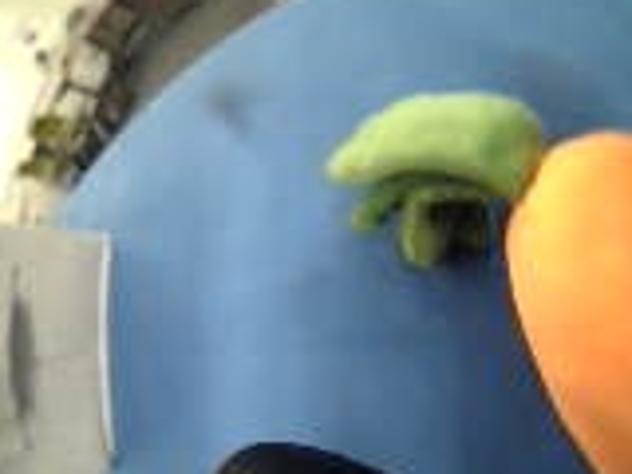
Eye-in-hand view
For pixel (77, 199) and pixel (349, 444), whose distance to the camera is larger? Reply in plain English. When pixel (77, 199) and pixel (349, 444) are compared by camera distance, the farther is pixel (77, 199).
Is the camera closer to pixel (491, 329) than to pixel (191, 124)? yes
How far does pixel (349, 444) sit from pixel (100, 294)? Report lengths in inches. Reply in plain English. The estimated distance from pixel (349, 444) to pixel (100, 294) is 9.5 inches.
So how far away from us is pixel (73, 444) in this picture? Report lengths in inches. Reply in plain English. Relative to the camera, pixel (73, 444) sits at a depth of 6.6 inches.
Assess if pixel (100, 294) is at a larger distance from the camera than pixel (393, 365). yes
